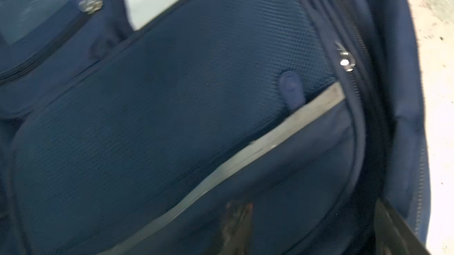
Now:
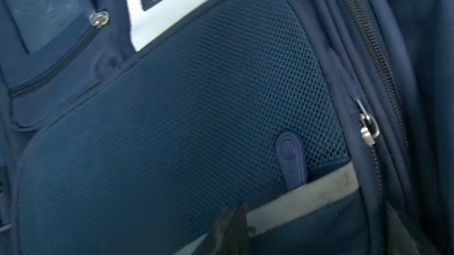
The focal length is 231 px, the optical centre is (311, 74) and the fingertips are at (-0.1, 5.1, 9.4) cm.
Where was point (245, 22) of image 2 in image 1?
out of view
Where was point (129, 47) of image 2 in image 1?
[127, 28]
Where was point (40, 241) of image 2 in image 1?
[44, 215]
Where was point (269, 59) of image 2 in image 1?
[266, 20]
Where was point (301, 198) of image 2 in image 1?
[303, 114]
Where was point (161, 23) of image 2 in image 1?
[160, 4]
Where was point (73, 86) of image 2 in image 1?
[65, 69]
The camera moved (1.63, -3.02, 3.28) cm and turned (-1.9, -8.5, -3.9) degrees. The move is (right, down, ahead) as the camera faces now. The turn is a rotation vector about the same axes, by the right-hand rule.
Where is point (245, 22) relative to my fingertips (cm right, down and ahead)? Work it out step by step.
Match in image 1: out of view, so can't triangulate
Depth ≈ 10.2 cm
Right of the camera = (x - centre x) * depth / focal length = (245 - 311) * 10.2 / 231 = -2.9 cm
Down from the camera = (y - centre y) * depth / focal length = (22 - 74) * 10.2 / 231 = -2.3 cm
Offset = (right, down, depth) - fingertips = (-2.9, -2.3, 10.2) - (-0.1, 5.1, 9.4) = (-2.8, -7.4, 0.8) cm
Between the fingers? no
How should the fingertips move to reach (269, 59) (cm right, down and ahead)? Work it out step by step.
Match in image 1: (266, 20)
Lens distortion: small
Without the rotation = (266, 20) rotated by (1.9, 8.5, 3.9) degrees = (305, 11)
Parallax in y = 11 - 59 = -48 px
Pixels from centre = 11 - 74 = -63 px
Depth = (focal length * move down - pixels from centre * move ahead) / parallax = (231 * (-3.02) - (-63) * 3.28) / (-48) = (-697.62 - (-206.64)) / (-48) = -490.98 / (-48) = 10.2 cm
Right of the camera = (x - centre x) * depth / focal length = (269 - 311) * 10.2 / 231 = -1.9 cm
Down from the camera = (y - centre y) * depth / focal length = (59 - 74) * 10.2 / 231 = -0.7 cm
Offset = (right, down, depth) - fingertips = (-1.9, -0.7, 10.2) - (-0.1, 5.1, 9.4) = (-1.8, -5.8, 0.8) cm
Between the fingers? no
